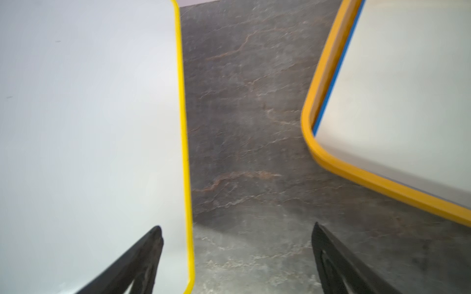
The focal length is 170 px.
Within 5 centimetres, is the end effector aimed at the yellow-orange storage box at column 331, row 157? No.
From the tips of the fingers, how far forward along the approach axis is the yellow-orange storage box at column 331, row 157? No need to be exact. Roughly 8 centimetres.
